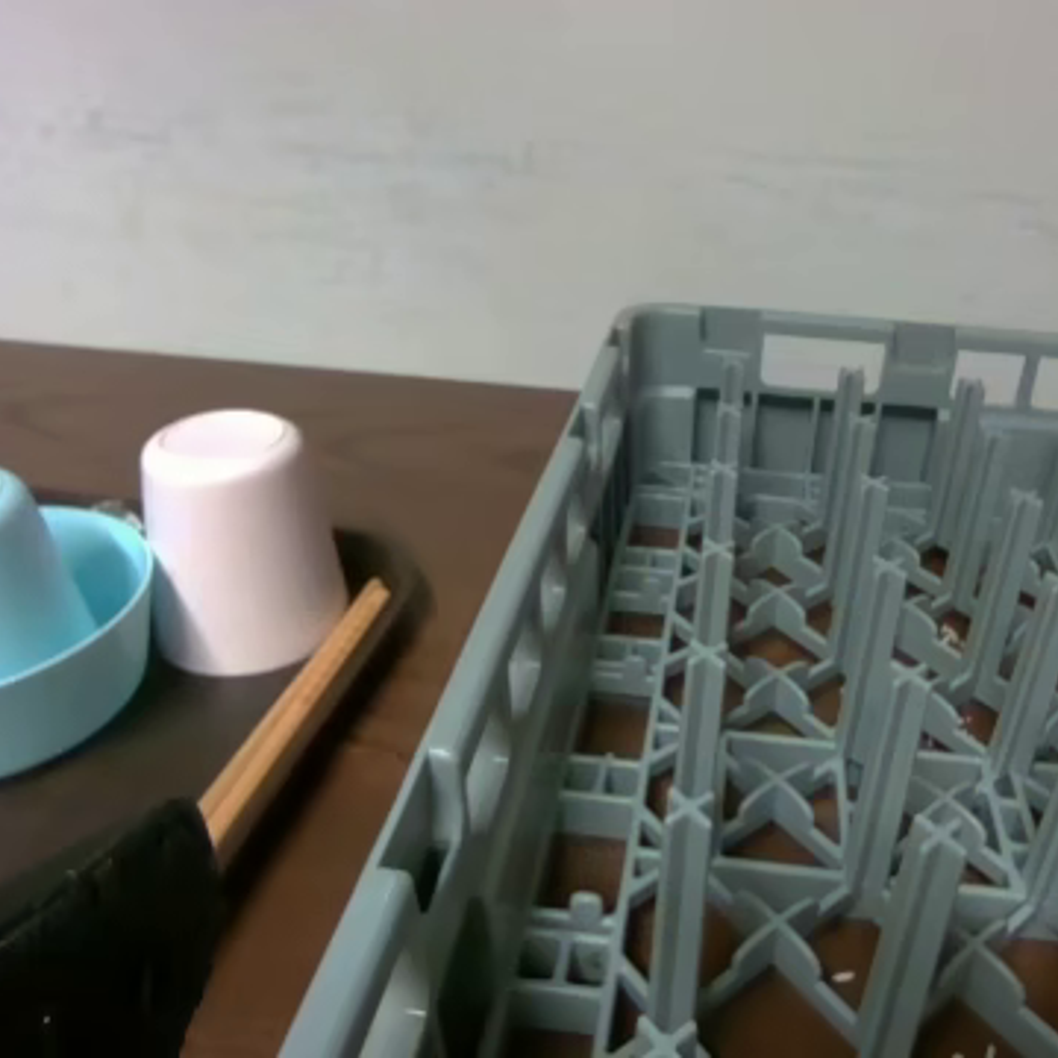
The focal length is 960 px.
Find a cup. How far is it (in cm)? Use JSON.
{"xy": [251, 586], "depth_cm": 34.6}
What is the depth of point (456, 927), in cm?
20.3
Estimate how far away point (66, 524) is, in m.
0.36
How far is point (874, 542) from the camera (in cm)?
34.7
